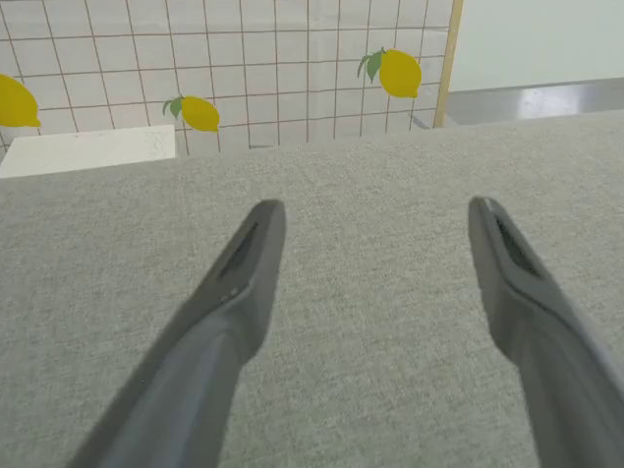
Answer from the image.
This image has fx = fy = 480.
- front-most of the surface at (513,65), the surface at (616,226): The surface at (616,226)
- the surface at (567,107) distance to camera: 42.8 in
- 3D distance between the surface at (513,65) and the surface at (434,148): 36.3 in
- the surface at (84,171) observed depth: 10.3 in
